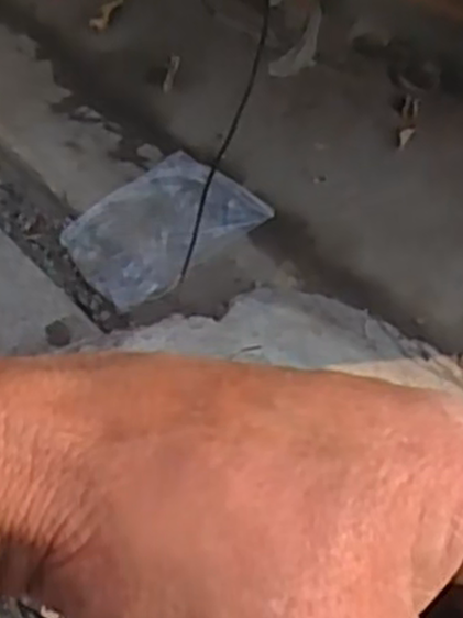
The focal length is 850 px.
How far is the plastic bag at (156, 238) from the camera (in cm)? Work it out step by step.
Endpoints: (87, 282), (229, 178)
Actual span: about 20.2 cm
Apparent span = sqrt((229 - 87)^2 + (282 - 178)^2) = 176 px
Distance from the camera = focal length * actual span / apparent span = 850 * 20.2 / 176 = 97.6 cm
